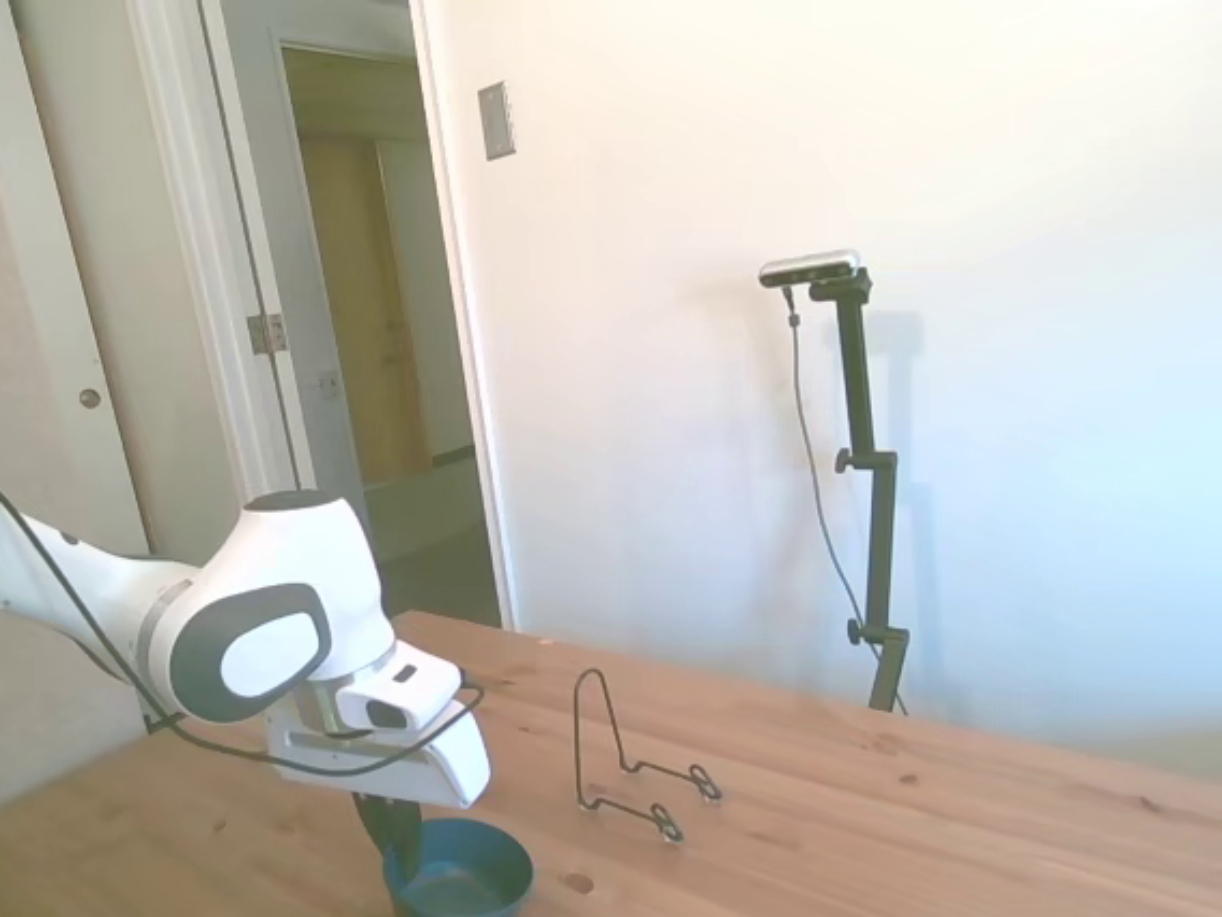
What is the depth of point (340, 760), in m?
0.68
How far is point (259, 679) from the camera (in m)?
0.55
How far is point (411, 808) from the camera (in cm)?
70.0
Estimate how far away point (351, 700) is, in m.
0.62
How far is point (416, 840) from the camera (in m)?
0.72
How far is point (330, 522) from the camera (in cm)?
59.6
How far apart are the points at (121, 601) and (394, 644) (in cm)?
19.5
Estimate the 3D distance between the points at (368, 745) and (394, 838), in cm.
9.7
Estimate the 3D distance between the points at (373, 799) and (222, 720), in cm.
19.1
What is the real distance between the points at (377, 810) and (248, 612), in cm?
24.4
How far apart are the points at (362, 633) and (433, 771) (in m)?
0.12
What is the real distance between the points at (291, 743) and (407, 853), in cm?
13.3
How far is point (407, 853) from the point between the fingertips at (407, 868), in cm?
3.3
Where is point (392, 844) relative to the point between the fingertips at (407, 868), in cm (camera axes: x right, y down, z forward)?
-0.9, -2.9, -2.2
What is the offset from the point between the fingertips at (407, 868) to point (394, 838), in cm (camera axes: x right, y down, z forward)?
-0.7, -3.6, -2.7
